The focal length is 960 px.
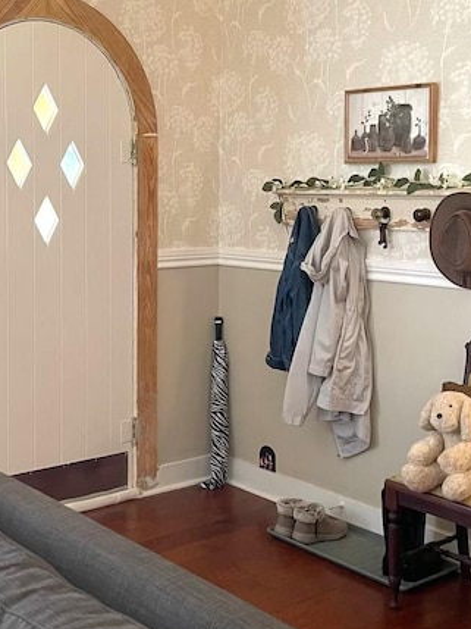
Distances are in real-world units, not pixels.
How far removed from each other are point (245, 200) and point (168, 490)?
1414mm

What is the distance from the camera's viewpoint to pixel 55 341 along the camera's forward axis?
4.10 meters

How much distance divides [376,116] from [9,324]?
173cm

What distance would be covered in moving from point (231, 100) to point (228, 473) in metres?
1.80

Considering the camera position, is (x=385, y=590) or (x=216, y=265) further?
(x=216, y=265)

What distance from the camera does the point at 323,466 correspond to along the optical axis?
14.2 ft

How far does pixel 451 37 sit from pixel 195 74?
1.32 metres

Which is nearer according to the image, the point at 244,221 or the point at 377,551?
the point at 377,551

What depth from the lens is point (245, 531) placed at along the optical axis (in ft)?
13.6

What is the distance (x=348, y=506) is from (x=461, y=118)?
1696 millimetres

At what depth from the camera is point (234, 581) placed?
144 inches

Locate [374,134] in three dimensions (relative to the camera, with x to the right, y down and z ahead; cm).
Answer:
(56, -73, 392)

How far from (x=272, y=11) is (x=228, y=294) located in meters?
1.35

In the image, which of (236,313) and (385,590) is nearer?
(385,590)

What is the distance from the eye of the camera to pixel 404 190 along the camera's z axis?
381 cm

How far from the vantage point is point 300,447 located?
4410mm

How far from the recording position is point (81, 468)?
4.30 meters

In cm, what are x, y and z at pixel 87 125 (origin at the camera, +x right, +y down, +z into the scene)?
(-64, -82, 408)

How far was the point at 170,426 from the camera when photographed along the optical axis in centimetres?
461

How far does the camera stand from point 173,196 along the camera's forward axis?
4477mm

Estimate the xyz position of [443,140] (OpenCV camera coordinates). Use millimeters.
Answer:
(792, -665, 3699)
